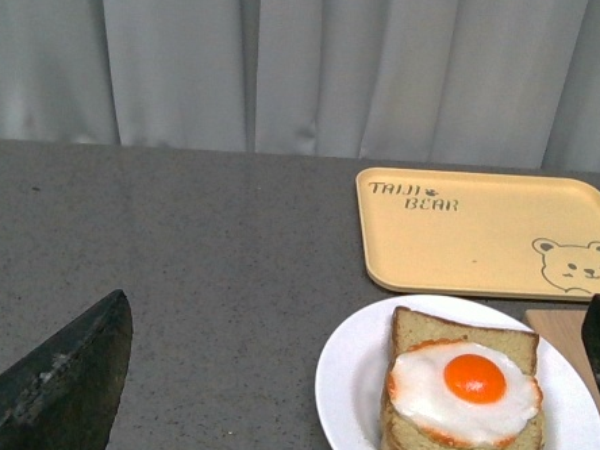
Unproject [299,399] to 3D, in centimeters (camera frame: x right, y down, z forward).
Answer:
(0.0, 13.2, 41.3)

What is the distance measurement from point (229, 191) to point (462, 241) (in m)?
0.28

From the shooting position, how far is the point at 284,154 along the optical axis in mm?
749

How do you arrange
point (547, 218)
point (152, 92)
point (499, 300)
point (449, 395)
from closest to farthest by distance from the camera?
point (449, 395) < point (499, 300) < point (547, 218) < point (152, 92)

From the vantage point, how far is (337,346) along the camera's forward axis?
0.42m

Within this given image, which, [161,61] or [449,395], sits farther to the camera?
[161,61]

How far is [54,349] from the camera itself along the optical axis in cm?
8.0

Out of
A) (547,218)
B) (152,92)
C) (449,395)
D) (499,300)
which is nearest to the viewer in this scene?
(449,395)

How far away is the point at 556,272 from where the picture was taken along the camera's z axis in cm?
56.1

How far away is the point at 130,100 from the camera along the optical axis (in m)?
0.71

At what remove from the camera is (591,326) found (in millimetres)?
97

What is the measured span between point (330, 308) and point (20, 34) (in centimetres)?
49.8

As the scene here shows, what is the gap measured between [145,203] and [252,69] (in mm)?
217

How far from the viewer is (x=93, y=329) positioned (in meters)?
0.08

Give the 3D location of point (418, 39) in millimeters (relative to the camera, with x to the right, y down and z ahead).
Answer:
(142, -222, 640)

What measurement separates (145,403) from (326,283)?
203 mm

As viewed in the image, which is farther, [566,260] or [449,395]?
[566,260]

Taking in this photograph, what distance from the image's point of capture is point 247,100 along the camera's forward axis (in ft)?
2.33

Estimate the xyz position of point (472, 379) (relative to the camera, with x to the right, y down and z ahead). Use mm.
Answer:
(115, 103, 361)

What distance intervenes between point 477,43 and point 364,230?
27.8 centimetres

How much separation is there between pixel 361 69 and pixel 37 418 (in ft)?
2.14

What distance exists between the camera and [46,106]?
0.71m
